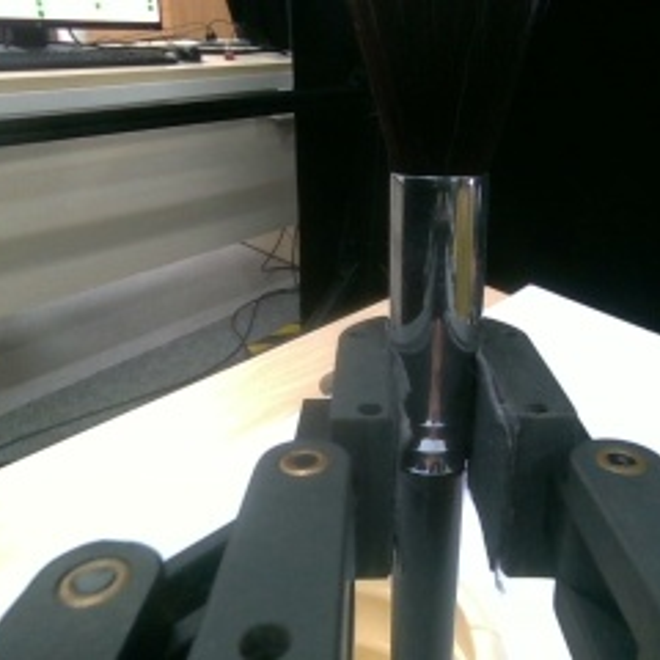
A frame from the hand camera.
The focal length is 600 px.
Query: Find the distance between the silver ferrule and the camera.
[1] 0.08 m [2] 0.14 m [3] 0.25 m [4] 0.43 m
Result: 1
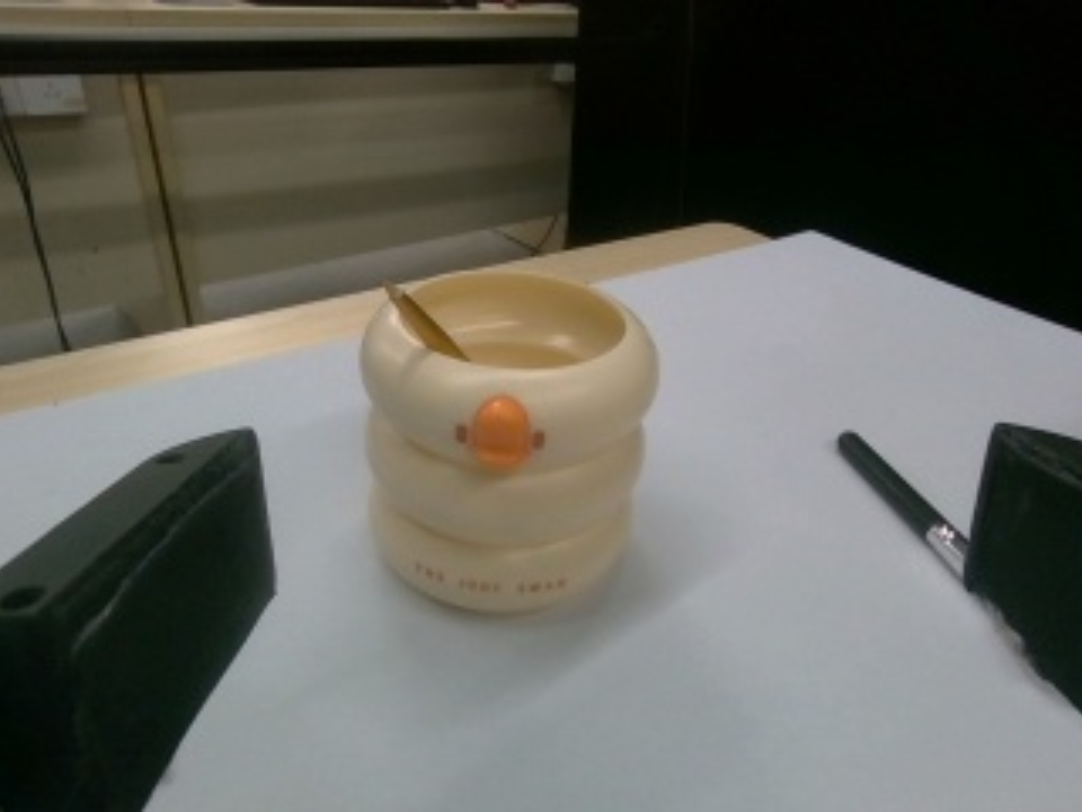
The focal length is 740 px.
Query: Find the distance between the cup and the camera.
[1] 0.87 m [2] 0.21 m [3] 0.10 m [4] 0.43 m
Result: 2
